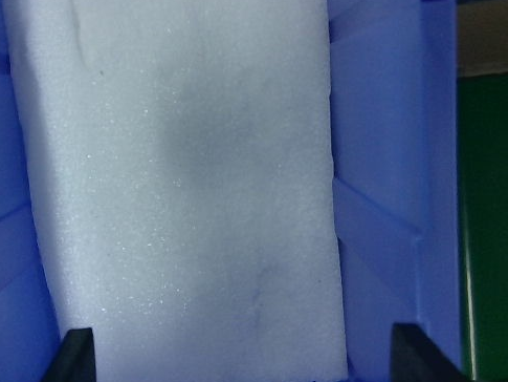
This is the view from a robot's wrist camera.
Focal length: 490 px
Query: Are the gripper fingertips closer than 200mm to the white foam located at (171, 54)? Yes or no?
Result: Yes
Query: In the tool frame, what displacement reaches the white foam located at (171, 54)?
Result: 29mm to the left, 104mm up, 112mm forward
